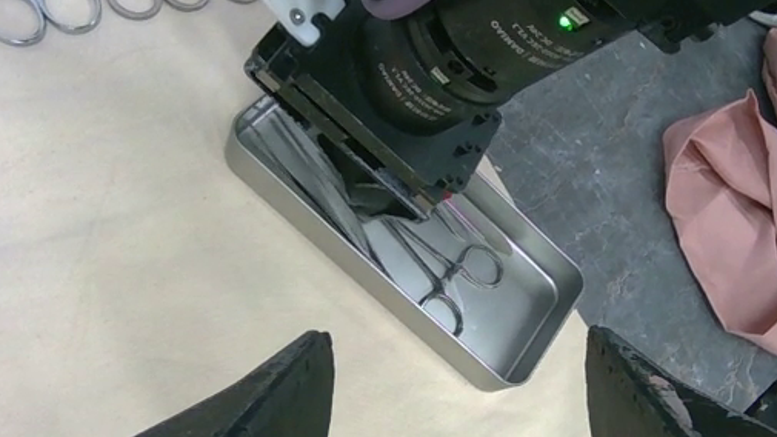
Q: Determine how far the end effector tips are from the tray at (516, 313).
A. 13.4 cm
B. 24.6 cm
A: B
